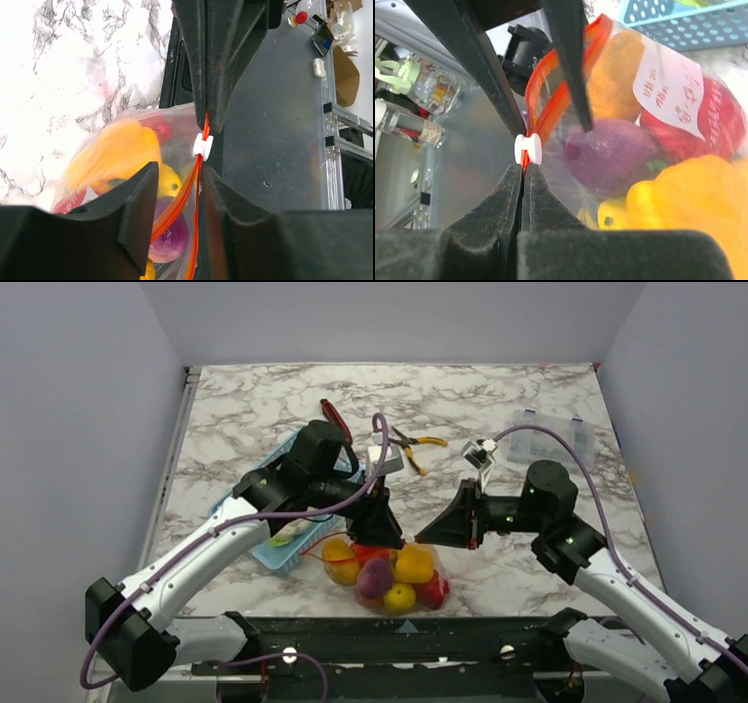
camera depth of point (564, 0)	5.5 inches
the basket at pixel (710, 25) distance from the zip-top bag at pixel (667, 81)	6.1 inches
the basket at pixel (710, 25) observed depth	14.1 inches
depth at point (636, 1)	16.7 inches
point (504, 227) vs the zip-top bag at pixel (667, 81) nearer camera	Point (504, 227)
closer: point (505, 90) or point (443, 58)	Point (505, 90)
